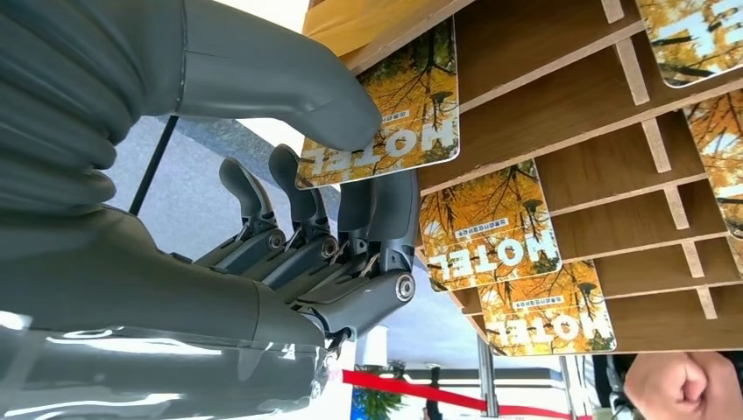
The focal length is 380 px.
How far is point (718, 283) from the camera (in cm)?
13.3
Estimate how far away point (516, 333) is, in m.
0.17
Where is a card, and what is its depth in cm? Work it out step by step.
Location: (486, 223)
Endpoints: (425, 248), (548, 214)
Apparent size = sqrt((548 - 425)^2 + (248 - 214)^2) = 128 px
Physical size: about 5.1 cm
Depth = focal length * physical size / apparent size = 380 * 5.1 / 128 = 15.1 cm
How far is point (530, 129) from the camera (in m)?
0.13
